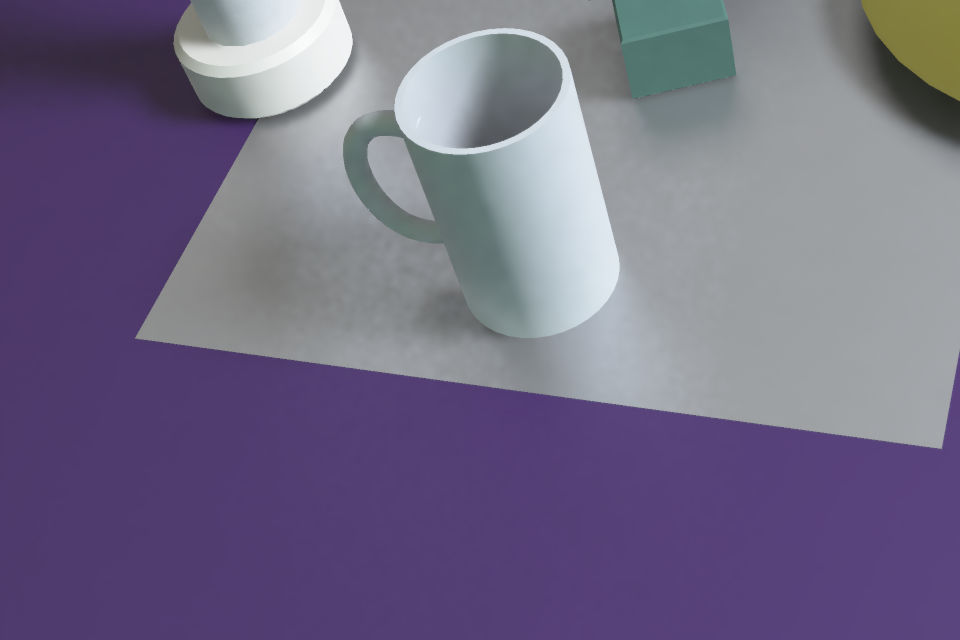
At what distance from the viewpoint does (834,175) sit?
0.633 metres

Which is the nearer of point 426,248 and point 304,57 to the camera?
point 426,248

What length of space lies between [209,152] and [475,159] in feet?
0.795

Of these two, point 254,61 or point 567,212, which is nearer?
point 567,212

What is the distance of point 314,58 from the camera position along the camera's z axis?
72.9cm

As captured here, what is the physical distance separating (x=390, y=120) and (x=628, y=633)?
213 mm

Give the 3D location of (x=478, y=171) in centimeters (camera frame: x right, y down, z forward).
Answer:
(-0.1, -5.4, 54.2)

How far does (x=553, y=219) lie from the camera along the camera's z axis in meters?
0.569

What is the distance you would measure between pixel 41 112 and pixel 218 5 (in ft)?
0.463

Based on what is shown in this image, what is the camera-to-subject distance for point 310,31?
724 mm

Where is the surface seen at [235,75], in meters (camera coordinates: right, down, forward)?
(-0.117, -0.117, 0.721)

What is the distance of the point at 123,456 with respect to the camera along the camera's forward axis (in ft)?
2.064

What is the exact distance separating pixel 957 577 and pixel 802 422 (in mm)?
83

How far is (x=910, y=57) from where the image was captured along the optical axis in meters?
0.641

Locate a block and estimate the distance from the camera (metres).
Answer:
(673, 43), 0.667 metres

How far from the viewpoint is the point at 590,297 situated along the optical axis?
609mm

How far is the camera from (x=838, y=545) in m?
0.525

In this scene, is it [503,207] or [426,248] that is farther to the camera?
[426,248]
